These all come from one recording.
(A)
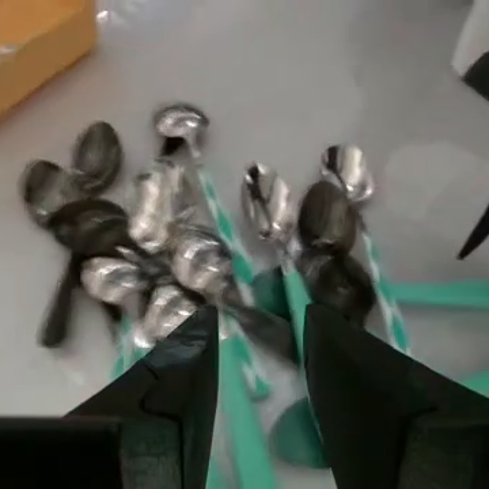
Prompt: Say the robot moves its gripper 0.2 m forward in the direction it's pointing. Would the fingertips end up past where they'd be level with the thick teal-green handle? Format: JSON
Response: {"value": true}

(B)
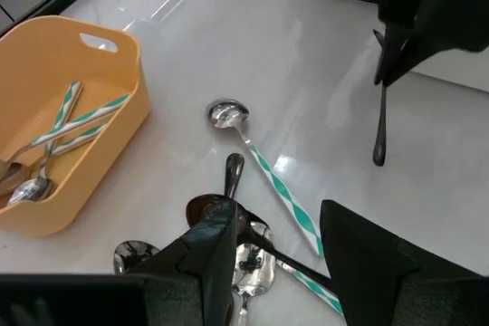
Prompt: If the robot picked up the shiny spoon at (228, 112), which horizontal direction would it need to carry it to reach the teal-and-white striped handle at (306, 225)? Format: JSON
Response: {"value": "right"}

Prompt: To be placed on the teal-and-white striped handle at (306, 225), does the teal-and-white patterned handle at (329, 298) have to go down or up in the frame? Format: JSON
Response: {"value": "up"}

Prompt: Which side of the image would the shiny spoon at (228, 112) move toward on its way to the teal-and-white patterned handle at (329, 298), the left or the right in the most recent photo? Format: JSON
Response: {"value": "right"}

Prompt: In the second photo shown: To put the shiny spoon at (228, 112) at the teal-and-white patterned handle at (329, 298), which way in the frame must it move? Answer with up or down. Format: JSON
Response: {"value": "down"}

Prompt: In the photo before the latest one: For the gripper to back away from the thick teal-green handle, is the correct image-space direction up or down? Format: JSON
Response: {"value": "up"}

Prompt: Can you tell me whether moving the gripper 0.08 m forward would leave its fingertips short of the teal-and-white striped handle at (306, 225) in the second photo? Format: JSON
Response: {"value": true}

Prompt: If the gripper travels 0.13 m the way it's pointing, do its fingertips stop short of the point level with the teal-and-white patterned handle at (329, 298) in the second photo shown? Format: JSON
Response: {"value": false}

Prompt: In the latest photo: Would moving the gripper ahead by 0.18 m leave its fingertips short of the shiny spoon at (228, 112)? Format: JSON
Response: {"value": true}

